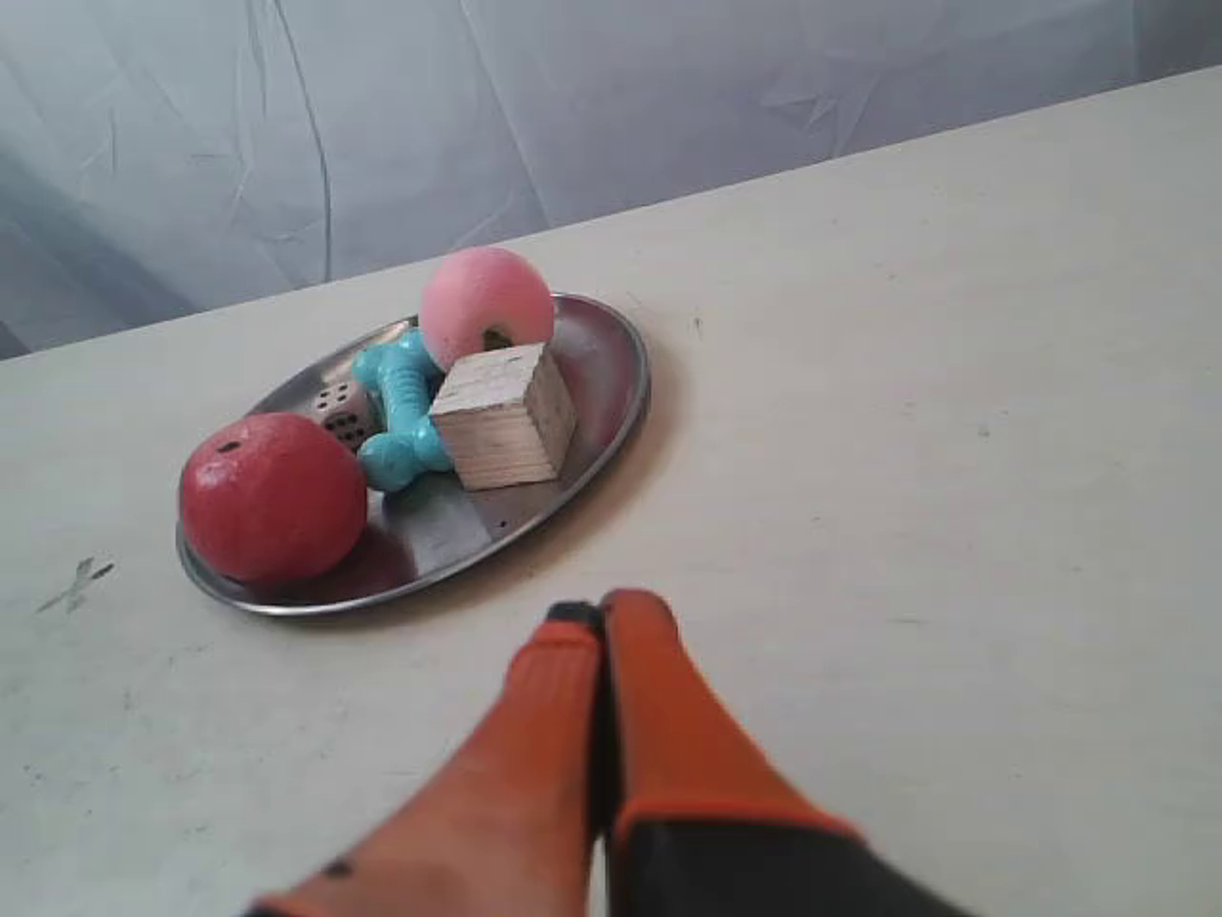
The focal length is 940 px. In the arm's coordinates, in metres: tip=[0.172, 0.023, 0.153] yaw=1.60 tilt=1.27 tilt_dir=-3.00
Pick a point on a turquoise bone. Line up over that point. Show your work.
Turquoise bone: pixel (398, 392)
Where the gripper would land: below the image
Gap right in the image ≈ -0.175 m
Gap up in the image ≈ 0.341 m
Image right, in the arm's axes = (cos(yaw), sin(yaw)) = (cos(1.60), sin(1.60)) = (-0.029, 1.000)
Image up, in the arm's axes = (-sin(yaw), cos(yaw)) = (-1.000, -0.029)
Move = gap right × image right + gap up × image up = -0.175 × (-0.029, 1.000) + 0.341 × (-1.000, -0.029) = (-0.336, -0.185) m
Goal = tip + move = (0.172, 0.023) + (-0.336, -0.185) = (-0.164, -0.162) m
Distance to move = √((-0.336)² + (-0.185)²) = 0.384 m
Lined up already (within 0.02 m)? 0.384 ≥ 0.02, so no
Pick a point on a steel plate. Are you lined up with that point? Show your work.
Steel plate: pixel (606, 381)
Where the gripper would land: below the image
Gap right in the image ≈ -0.062 m
Gap up in the image ≈ 0.336 m
Image right, in the arm's axes = (cos(yaw), sin(yaw)) = (cos(1.60), sin(1.60)) = (-0.029, 1.000)
Image up, in the arm's axes = (-sin(yaw), cos(yaw)) = (-1.000, -0.029)
Move = gap right × image right + gap up × image up = -0.062 × (-0.029, 1.000) + 0.336 × (-1.000, -0.029) = (-0.334, -0.072) m
Goal = tip + move = (0.172, 0.023) + (-0.334, -0.072) = (-0.162, -0.049) m
Distance to move = √((-0.334)² + (-0.072)²) = 0.342 m
Lined up (within 0.02 m)? 0.342 ≥ 0.02, so no
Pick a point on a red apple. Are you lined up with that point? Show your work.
Red apple: pixel (275, 495)
Where the gripper would land: below the image
Gap right in the image ≈ -0.198 m
Gap up in the image ≈ 0.233 m
Image right, in the arm's axes = (cos(yaw), sin(yaw)) = (cos(1.60), sin(1.60)) = (-0.029, 1.000)
Image up, in the arm's axes = (-sin(yaw), cos(yaw)) = (-1.000, -0.029)
Move = gap right × image right + gap up × image up = -0.198 × (-0.029, 1.000) + 0.233 × (-1.000, -0.029) = (-0.227, -0.205) m
Goal = tip + move = (0.172, 0.023) + (-0.227, -0.205) = (-0.055, -0.182) m
Distance to move = √((-0.227)² + (-0.205)²) = 0.306 m
Lined up (within 0.02 m)? 0.306 ≥ 0.02, so no
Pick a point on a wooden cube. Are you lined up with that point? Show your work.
Wooden cube: pixel (505, 417)
Where the gripper would land: below the image
Gap right in the image ≈ -0.097 m
Gap up in the image ≈ 0.265 m
Image right, in the arm's axes = (cos(yaw), sin(yaw)) = (cos(1.60), sin(1.60)) = (-0.029, 1.000)
Image up, in the arm's axes = (-sin(yaw), cos(yaw)) = (-1.000, -0.029)
Move = gap right × image right + gap up × image up = -0.097 × (-0.029, 1.000) + 0.265 × (-1.000, -0.029) = (-0.262, -0.105) m
Goal = tip + move = (0.172, 0.023) + (-0.262, -0.105) = (-0.090, -0.082) m
Distance to move = √((-0.262)² + (-0.105)²) = 0.282 m
Lined up (within 0.02 m)? 0.282 ≥ 0.02, so no
